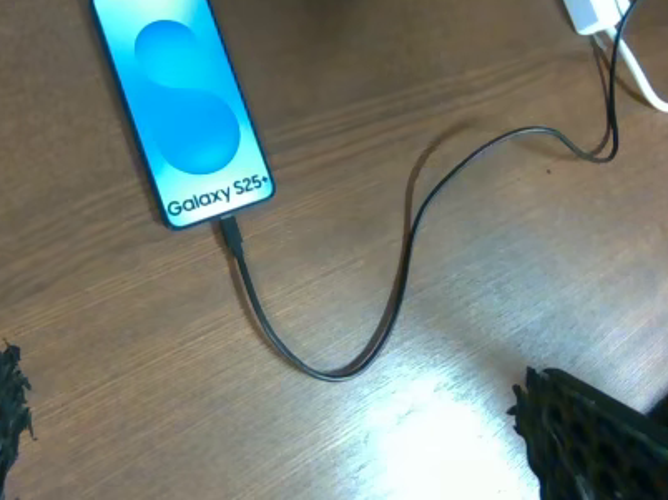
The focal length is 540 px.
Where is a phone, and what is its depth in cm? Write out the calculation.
Location: (198, 140)
Edge pixels: (129, 113), (235, 77)
Apparent size = sqrt((235 - 129)^2 + (113 - 77)^2) = 112 px
True size: about 7.5 cm
Distance = focal length * true size / apparent size = 540 * 7.5 / 112 = 36.2 cm
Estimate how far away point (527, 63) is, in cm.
48.0
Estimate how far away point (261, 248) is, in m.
0.355
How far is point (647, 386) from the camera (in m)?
0.471
